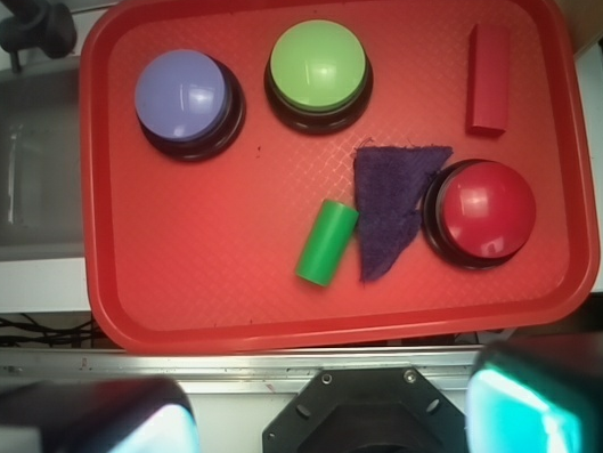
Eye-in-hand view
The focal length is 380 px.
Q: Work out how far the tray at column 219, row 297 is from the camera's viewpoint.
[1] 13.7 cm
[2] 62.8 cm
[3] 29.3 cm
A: [3]
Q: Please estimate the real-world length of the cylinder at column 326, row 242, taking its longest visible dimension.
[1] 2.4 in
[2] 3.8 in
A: [1]
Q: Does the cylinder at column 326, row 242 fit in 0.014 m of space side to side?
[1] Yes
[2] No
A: [2]
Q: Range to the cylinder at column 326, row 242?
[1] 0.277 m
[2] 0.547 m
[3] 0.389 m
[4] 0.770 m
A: [1]
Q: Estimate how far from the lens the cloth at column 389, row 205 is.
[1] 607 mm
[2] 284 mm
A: [2]
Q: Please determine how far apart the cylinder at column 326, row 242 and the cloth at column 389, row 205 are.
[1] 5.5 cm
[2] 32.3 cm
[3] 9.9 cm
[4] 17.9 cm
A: [1]
